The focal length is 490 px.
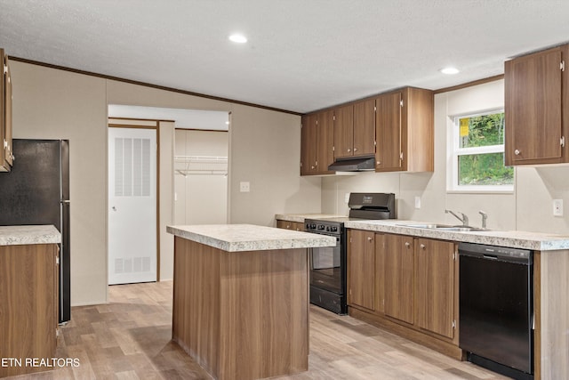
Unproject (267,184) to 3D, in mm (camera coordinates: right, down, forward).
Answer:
(-210, -65, 5918)

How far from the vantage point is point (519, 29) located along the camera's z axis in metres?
2.93

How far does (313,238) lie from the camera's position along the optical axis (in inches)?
117

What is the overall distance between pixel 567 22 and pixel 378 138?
2.16 m

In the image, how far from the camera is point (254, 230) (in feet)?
11.3

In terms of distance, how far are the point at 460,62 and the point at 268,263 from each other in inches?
82.6

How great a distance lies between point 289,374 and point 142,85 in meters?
3.51

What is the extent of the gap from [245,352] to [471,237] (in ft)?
5.46

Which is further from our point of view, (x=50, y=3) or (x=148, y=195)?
(x=148, y=195)

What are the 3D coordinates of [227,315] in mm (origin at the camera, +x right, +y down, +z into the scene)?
(-338, 738, 2871)

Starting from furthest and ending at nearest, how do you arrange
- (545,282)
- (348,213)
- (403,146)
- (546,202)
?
1. (348,213)
2. (403,146)
3. (546,202)
4. (545,282)

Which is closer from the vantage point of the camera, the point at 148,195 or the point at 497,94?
the point at 497,94

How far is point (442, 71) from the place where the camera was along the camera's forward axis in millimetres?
3896

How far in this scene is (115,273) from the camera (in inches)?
246

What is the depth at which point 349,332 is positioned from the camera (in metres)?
4.09

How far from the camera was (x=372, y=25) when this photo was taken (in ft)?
10.0

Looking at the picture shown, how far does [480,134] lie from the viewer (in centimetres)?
418

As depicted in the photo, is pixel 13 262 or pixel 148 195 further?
pixel 148 195

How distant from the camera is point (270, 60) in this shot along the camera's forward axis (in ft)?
13.1

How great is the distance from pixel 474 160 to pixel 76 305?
4.06m

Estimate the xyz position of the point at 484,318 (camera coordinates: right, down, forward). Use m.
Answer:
(1.32, 0.84, 3.21)

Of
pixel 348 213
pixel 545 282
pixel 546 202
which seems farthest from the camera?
pixel 348 213

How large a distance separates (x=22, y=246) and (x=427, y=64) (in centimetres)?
315
